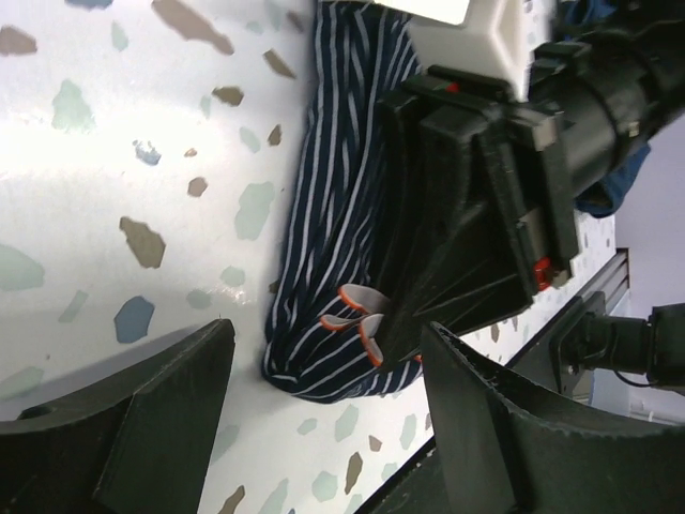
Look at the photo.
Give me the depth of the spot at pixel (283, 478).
~18.5 cm.

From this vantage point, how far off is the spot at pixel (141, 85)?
~13.9 cm.

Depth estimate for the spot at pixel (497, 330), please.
~34.3 cm.

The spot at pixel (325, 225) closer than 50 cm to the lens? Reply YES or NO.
YES.

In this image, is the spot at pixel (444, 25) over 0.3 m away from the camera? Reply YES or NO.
NO.

